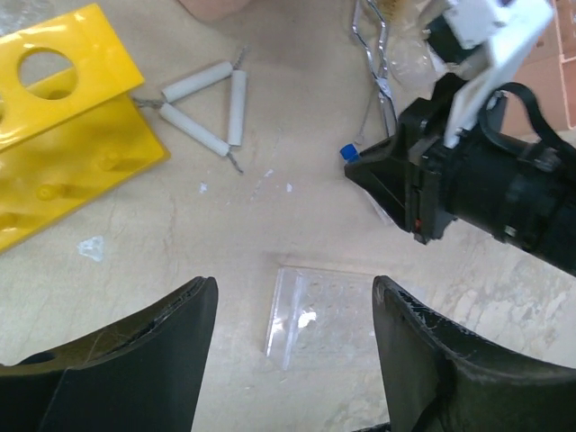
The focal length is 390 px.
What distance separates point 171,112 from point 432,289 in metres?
0.306

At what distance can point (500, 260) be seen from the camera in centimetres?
44.3

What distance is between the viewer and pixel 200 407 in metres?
0.306

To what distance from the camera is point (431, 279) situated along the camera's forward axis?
0.399 metres

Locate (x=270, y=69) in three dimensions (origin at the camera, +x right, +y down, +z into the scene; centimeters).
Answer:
(-1.4, -11.7, 31.2)

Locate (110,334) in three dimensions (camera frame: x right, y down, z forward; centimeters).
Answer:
(-4.0, 2.7, 9.0)

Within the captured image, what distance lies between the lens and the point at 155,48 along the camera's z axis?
0.907 ft

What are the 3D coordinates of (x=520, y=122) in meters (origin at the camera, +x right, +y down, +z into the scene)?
(0.241, -0.096, 0.383)

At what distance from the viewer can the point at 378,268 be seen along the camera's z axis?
0.369m

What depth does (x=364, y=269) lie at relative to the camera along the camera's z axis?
0.362m

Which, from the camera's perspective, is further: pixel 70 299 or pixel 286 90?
pixel 286 90

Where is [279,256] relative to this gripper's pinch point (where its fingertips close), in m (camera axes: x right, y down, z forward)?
(-0.009, 0.008, 0.177)

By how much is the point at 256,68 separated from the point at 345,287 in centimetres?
20.3

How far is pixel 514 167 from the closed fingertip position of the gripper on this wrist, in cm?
14.0

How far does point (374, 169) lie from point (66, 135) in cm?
20.5

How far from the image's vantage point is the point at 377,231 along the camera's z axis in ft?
1.200

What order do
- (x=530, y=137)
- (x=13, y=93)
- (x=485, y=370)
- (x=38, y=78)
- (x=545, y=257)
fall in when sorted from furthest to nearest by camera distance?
(x=530, y=137), (x=38, y=78), (x=545, y=257), (x=13, y=93), (x=485, y=370)

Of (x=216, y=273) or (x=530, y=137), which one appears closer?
(x=216, y=273)

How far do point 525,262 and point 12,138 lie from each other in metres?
0.515

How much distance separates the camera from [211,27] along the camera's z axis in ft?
0.955

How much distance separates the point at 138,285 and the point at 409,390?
0.767ft

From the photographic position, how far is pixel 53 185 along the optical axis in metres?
0.244

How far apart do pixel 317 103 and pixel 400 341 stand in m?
0.264

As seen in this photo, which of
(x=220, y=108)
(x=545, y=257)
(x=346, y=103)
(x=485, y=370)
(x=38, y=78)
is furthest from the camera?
(x=346, y=103)

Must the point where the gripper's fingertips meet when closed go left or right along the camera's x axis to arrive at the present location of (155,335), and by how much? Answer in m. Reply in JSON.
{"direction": "left", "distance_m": 0.033}

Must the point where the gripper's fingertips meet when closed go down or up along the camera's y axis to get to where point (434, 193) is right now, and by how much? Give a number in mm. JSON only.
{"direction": "up", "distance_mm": 39}

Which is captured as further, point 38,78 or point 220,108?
point 220,108
